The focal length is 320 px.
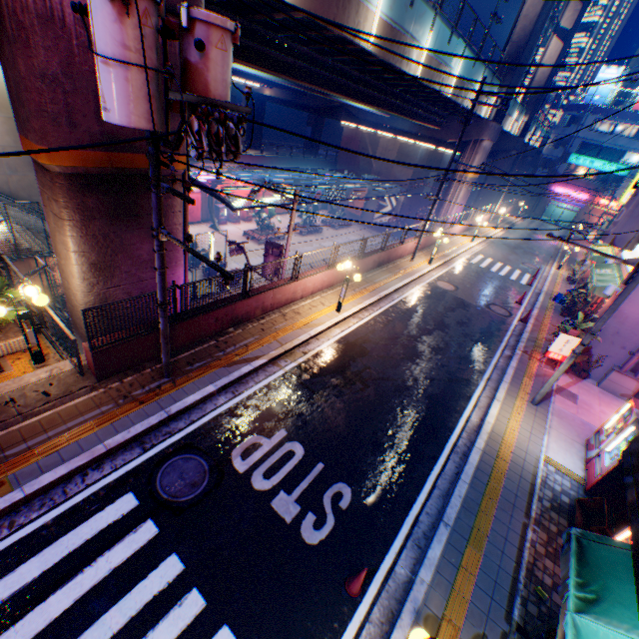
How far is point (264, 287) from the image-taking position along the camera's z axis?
11406 mm

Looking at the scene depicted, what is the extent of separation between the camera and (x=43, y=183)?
24.2 ft

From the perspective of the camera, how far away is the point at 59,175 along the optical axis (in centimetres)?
691

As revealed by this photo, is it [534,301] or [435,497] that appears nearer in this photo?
[435,497]

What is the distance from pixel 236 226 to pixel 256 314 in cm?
2807

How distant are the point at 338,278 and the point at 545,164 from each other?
56.4 m

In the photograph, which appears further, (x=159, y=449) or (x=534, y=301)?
(x=534, y=301)

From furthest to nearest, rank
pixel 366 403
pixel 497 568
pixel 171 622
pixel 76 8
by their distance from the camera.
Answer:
pixel 366 403 → pixel 497 568 → pixel 171 622 → pixel 76 8

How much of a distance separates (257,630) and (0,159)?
83.9 feet

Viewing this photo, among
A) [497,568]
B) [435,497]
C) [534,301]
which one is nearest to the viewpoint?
[497,568]

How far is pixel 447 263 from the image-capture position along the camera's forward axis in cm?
2325

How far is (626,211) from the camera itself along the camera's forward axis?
8.20m

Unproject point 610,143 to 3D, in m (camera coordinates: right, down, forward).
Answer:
(41.62, -25.20, 45.69)

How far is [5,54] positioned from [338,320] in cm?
1105

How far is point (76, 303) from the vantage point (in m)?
8.85

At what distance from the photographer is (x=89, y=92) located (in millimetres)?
6527

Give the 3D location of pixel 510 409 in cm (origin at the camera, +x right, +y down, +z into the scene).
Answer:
(646, 305, 1080)

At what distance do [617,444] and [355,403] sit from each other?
7.08 m

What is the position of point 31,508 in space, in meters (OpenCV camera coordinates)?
(-5.29, 3.47, 5.87)

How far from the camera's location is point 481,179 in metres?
77.6

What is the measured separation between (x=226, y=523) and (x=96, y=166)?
8222 millimetres

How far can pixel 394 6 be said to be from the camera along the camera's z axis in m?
12.9

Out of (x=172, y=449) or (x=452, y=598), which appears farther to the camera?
(x=172, y=449)
